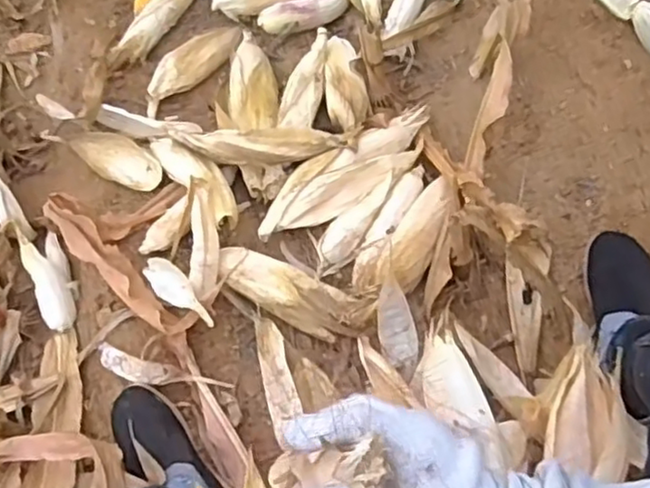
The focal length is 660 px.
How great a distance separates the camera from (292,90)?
1106 mm

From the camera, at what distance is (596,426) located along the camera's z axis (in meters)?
0.751

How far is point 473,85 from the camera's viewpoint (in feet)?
3.674

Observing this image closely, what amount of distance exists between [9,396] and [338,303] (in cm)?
50.5

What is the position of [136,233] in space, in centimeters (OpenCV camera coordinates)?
(-30.9, -1.9, 106.7)

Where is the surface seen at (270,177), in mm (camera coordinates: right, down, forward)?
(-88, -108, 1045)

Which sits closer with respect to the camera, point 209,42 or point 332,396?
point 332,396

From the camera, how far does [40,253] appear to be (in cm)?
108.2

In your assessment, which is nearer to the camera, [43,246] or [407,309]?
[407,309]

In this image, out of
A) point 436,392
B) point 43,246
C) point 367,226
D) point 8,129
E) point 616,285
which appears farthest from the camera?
point 8,129

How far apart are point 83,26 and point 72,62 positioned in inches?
3.09

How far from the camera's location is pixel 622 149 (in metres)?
0.972

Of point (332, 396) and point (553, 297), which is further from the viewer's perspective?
point (332, 396)

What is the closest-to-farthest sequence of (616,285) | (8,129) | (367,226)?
(616,285) < (367,226) < (8,129)

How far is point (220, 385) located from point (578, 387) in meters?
0.466

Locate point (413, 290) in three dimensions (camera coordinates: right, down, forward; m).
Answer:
(0.125, 0.064, 0.950)

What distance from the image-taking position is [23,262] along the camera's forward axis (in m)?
1.054

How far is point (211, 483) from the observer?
0.846 metres

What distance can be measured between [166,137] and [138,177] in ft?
0.267

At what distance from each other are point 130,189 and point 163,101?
205mm

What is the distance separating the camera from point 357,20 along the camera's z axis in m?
1.232

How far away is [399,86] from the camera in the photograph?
1.144m

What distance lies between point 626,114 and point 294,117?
0.510 meters
